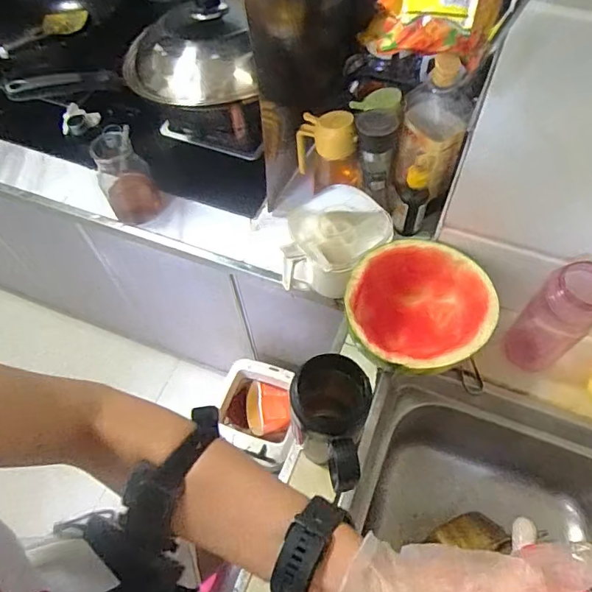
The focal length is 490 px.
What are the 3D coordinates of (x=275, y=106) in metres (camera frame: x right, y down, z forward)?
(-0.034, -0.306, 0.797)

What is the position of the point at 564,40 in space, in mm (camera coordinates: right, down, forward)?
(235, -223, 431)

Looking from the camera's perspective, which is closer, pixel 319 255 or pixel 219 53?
pixel 319 255

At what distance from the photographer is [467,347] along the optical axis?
606 millimetres

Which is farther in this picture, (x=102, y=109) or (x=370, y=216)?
(x=102, y=109)

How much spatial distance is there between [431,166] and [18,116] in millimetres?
910

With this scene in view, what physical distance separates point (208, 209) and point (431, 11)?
1.605 ft

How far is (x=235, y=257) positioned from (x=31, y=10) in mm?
806

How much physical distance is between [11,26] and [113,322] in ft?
2.820

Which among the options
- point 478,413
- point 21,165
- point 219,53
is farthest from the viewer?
point 21,165

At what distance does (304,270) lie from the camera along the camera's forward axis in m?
0.815

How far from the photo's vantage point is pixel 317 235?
765 millimetres

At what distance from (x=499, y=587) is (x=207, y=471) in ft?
0.584

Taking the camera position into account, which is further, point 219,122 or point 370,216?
point 219,122

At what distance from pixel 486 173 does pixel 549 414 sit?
345mm

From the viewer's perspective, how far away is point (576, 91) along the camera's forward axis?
0.472m

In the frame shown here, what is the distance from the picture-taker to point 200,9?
0.805 meters

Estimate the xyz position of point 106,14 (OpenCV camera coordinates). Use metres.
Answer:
(-0.414, -0.614, 1.076)

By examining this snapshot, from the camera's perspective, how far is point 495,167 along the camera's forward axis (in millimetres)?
582

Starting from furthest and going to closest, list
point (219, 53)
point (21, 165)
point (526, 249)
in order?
point (21, 165) > point (219, 53) > point (526, 249)

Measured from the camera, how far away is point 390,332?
0.752 metres

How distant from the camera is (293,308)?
92.2 cm

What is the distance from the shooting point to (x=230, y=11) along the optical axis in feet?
2.690
